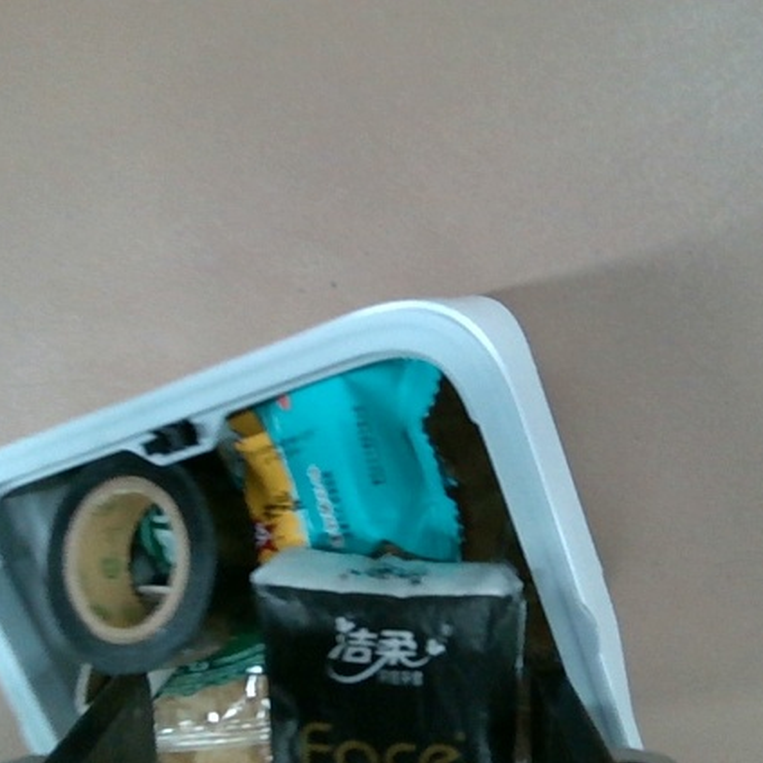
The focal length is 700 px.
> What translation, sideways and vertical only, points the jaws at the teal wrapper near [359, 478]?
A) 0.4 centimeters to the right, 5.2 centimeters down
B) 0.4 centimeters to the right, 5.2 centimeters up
B
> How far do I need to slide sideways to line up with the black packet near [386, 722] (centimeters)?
1.0 centimeters to the right
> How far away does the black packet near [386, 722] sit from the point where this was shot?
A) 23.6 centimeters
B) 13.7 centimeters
B
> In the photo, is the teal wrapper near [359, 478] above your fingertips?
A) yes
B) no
A
